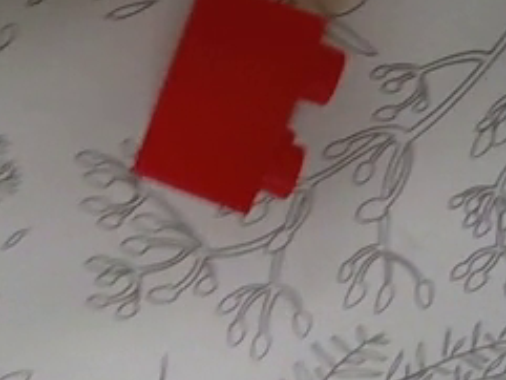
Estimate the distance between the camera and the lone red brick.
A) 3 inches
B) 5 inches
B) 5 inches

